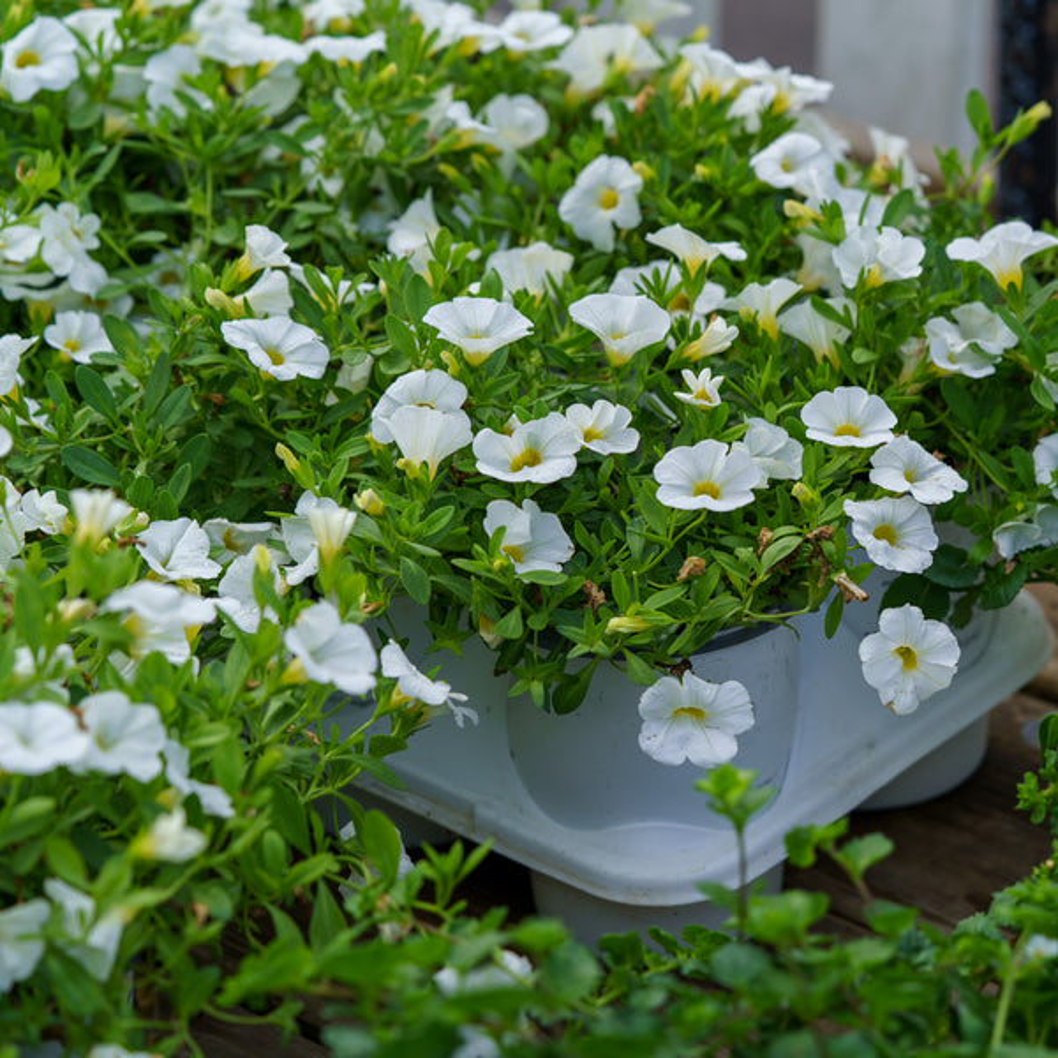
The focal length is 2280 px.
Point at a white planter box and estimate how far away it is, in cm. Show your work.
Location: (693, 836)
Endpoints: (371, 794), (1048, 656)
Size in pixels = √((1048 - 371)² + (794 - 656)²) = 691 px
Actual size ≈ 20.7 cm
Distance from the camera = focal length × actual size / size in pixels = 2280 × 20.7 / 691 = 68.3 cm
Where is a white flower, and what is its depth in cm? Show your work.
Location: (693, 720)
Endpoints: (640, 727), (752, 713)
Size in pixels = √((752 - 640)² + (727 - 713)²) = 113 px
Actual size ≈ 3.0 cm
Distance from the camera = focal length × actual size / size in pixels = 2280 × 3.0 / 113 = 60.5 cm
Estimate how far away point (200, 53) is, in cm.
79.0
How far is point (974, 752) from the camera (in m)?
0.768
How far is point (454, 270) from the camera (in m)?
0.700
